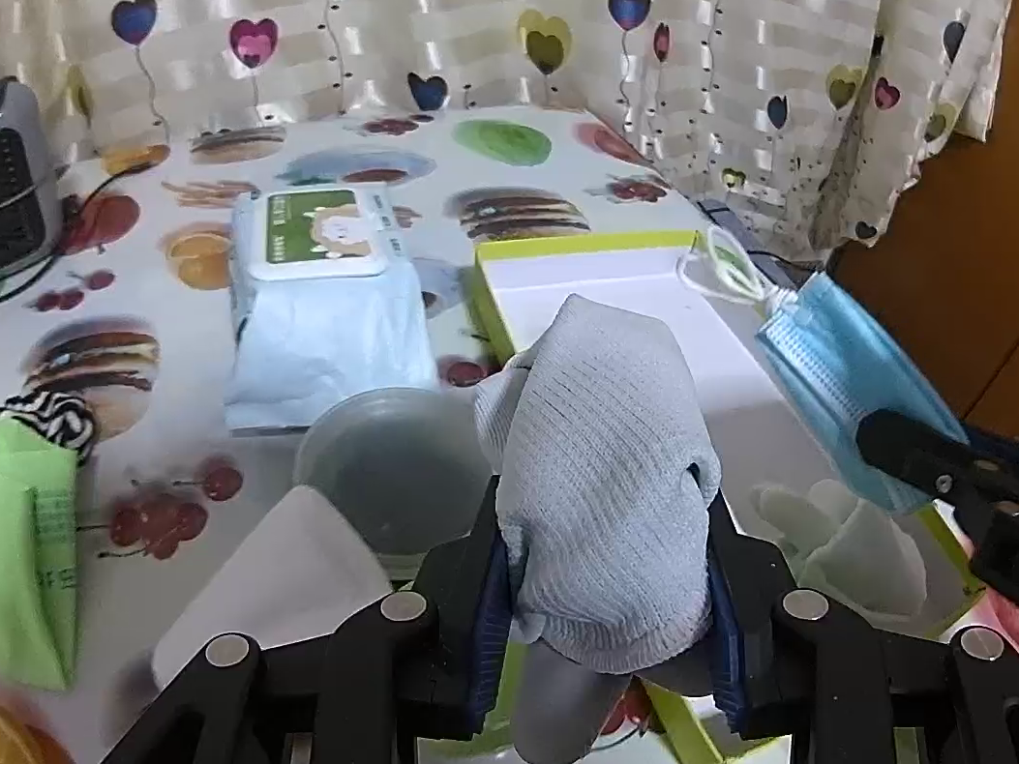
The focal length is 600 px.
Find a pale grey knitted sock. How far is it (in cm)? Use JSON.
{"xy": [590, 429], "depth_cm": 9.8}
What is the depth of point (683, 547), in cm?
8.7
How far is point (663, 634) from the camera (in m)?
0.08
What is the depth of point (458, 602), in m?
0.08
